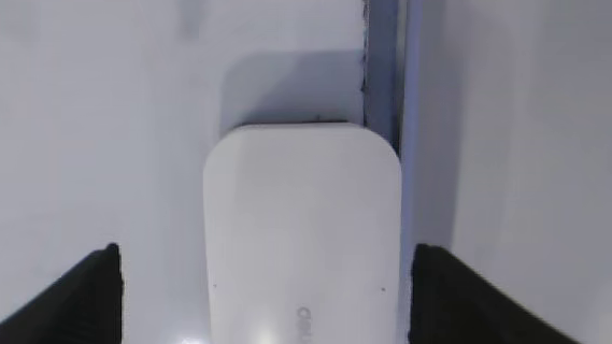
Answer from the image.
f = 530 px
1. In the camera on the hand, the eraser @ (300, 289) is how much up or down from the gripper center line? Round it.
down 3 centimeters
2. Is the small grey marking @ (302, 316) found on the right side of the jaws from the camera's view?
yes
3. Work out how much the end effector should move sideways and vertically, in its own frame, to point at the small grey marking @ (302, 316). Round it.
right 1 centimeter, down 4 centimeters
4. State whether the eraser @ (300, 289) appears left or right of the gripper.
right
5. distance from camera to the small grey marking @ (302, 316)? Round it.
~17 centimeters
